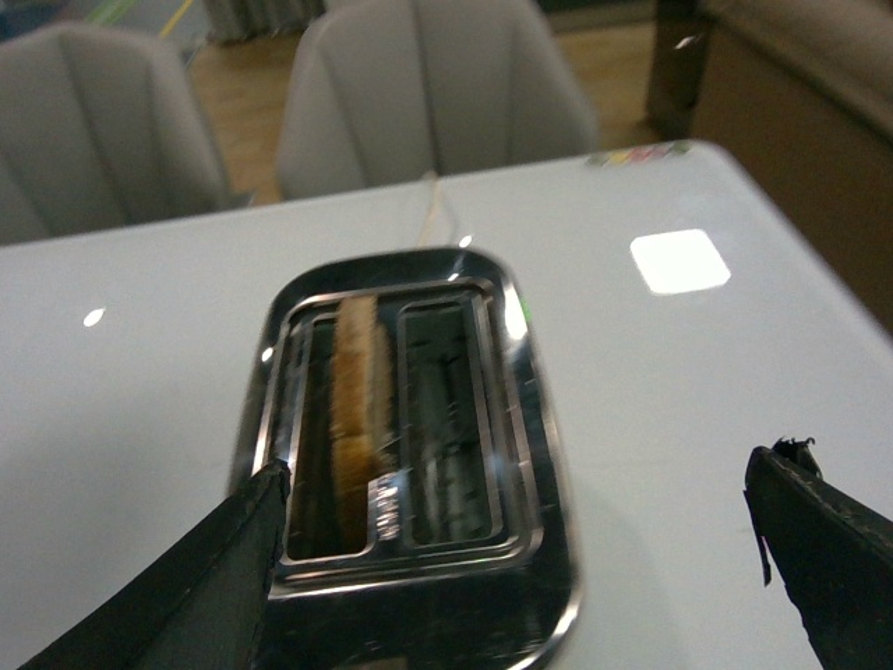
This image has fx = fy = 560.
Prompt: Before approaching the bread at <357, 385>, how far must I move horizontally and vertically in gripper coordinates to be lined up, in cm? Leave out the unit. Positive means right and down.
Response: [-4.8, 7.0]

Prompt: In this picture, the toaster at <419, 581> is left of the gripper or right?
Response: left

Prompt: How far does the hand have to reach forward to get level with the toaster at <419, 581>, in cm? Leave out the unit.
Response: 6.2

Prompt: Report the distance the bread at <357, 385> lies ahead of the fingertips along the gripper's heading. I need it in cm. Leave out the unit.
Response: 12.7

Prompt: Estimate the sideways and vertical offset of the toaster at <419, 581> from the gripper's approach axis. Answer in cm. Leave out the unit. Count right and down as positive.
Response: [-1.9, 11.6]

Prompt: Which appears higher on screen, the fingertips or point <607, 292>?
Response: point <607, 292>

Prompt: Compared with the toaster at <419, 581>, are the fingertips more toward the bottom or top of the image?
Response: top

